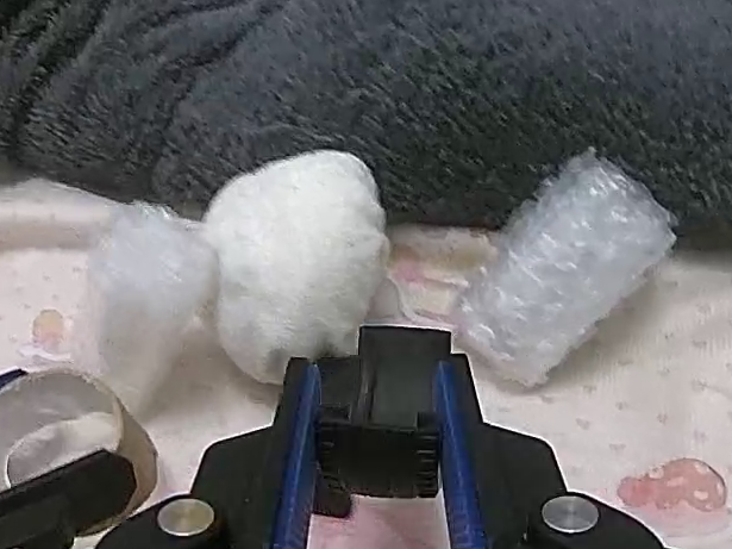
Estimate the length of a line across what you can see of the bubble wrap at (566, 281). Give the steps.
Physical span ~ 3.8 cm
Endpoints: (507, 222), (604, 319)
Apparent span = sqrt((604 - 507)**2 + (319 - 222)**2) = 137 px
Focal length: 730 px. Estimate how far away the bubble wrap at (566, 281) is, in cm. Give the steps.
Distance from the camera = focal length * physical span / apparent span = 730 * 3.8 / 137 = 20.2 cm
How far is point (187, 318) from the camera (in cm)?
19.9
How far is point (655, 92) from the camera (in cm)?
18.5
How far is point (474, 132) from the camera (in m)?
0.21
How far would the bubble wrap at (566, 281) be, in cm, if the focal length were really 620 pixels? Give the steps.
Distance from the camera = focal length * physical span / apparent span = 620 * 3.8 / 137 = 17.2 cm
